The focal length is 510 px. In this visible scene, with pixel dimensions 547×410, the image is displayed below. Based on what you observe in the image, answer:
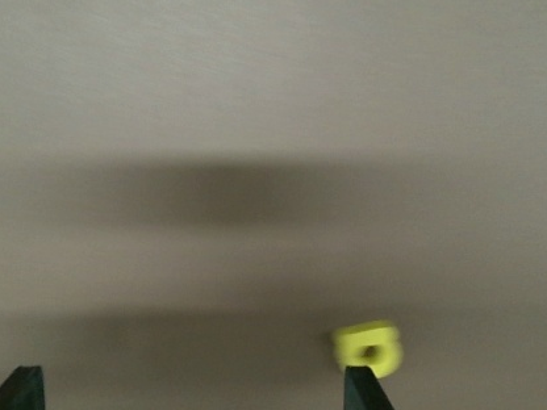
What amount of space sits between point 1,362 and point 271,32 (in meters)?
0.191

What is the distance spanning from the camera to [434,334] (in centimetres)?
25.1

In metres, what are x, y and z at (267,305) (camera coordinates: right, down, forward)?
(-0.003, 0.046, 0.237)

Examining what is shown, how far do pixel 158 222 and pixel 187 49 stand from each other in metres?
0.076

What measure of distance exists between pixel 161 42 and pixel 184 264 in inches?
3.83

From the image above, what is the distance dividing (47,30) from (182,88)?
0.198 ft

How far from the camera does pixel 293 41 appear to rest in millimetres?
215

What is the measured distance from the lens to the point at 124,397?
237 millimetres

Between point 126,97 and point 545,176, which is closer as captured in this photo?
point 126,97

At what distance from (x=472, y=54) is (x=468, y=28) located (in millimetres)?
11

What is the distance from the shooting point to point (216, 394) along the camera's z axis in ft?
0.796

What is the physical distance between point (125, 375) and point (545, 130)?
222mm

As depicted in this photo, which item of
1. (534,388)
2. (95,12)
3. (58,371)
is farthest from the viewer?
(534,388)

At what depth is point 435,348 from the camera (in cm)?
25.3

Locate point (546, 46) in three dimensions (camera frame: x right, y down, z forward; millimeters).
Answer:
(119, -70, 231)

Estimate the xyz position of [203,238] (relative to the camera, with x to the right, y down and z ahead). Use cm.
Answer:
(-3.2, 1.5, 22.7)

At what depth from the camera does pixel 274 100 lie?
0.219 m

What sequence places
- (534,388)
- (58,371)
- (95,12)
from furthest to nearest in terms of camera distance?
1. (534,388)
2. (58,371)
3. (95,12)

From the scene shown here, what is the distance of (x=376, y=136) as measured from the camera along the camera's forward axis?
22.8 centimetres

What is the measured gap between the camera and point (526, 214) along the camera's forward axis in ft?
0.805

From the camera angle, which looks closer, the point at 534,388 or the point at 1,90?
the point at 1,90

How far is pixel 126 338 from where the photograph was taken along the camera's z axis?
231 millimetres

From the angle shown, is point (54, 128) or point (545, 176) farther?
point (545, 176)
